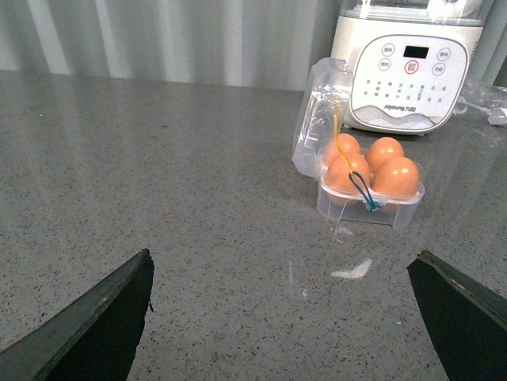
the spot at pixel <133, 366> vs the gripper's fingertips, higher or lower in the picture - Lower
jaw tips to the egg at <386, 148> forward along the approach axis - 24 cm
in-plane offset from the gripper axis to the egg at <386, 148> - Right: 13 cm; down: 6 cm
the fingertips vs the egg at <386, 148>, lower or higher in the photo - Lower
